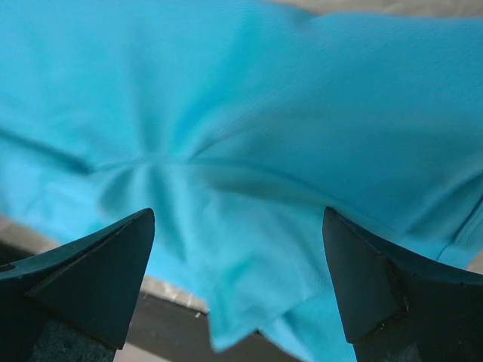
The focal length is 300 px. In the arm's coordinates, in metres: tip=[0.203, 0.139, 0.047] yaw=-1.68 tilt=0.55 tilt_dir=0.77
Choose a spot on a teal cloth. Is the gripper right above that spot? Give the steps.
Teal cloth: pixel (234, 117)
Spot straight below the gripper: (257, 191)
Offset right in the image ≈ -0.016 m
Offset up in the image ≈ 0.041 m
Image right, in the arm's axes = (cos(yaw), sin(yaw)) = (cos(-1.68), sin(-1.68)) = (-0.109, -0.994)
Image up, in the arm's axes = (-sin(yaw), cos(yaw)) = (0.994, -0.109)
Move = offset right × image right + offset up × image up = -0.016 × (-0.109, -0.994) + 0.041 × (0.994, -0.109) = (0.042, 0.011) m
New position = tip + move = (0.203, 0.139) + (0.042, 0.011) = (0.245, 0.150) m
Length of the move = √(0.042² + 0.011²) = 0.043 m
Lined up (within 0.02 m)? 0.043 ≥ 0.02, so no
